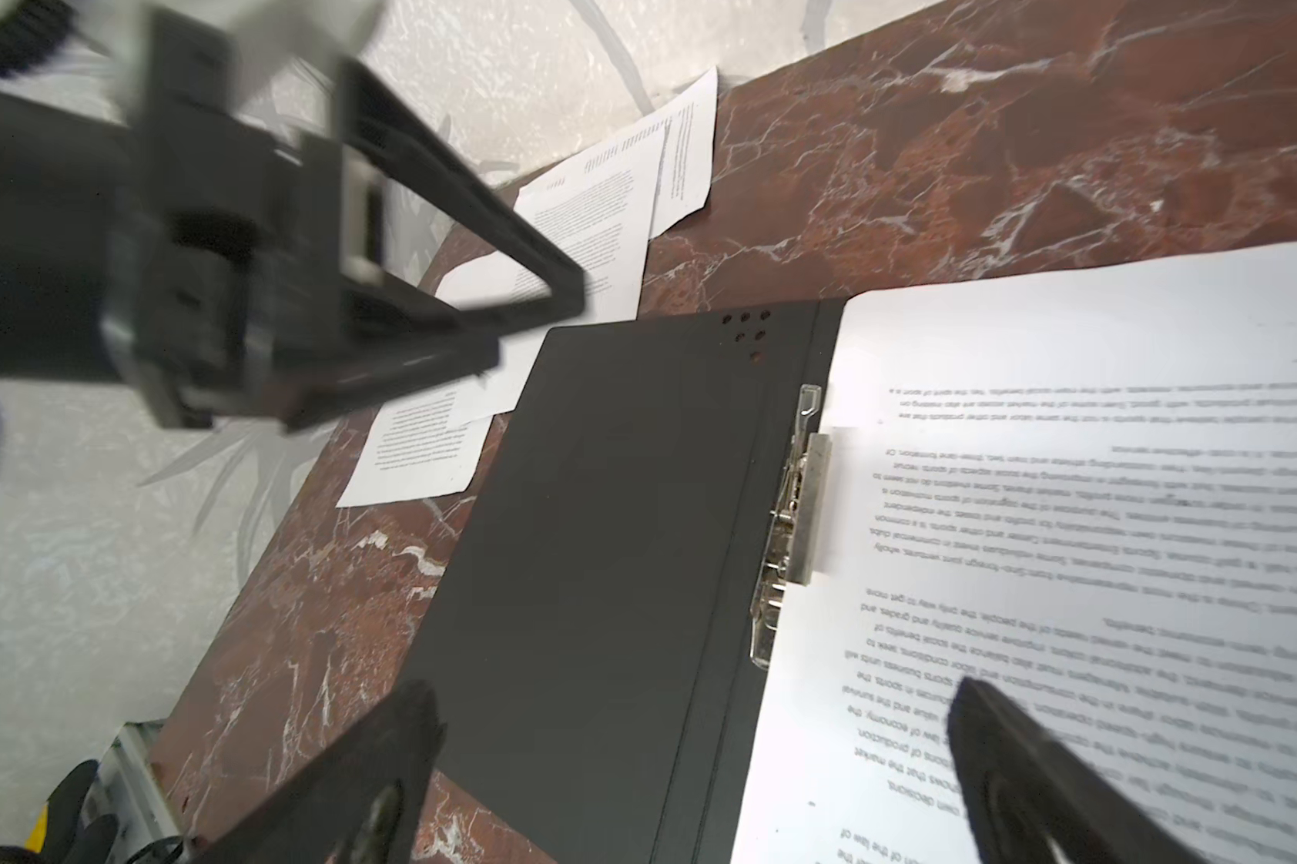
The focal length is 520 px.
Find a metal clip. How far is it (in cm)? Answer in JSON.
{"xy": [785, 554], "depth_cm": 26.1}
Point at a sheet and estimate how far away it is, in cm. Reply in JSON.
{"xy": [1134, 519], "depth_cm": 19.6}
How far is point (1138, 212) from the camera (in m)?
0.25
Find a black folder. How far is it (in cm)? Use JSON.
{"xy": [580, 644], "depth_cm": 29.7}
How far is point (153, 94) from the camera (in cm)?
9.9
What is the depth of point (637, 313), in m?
0.42
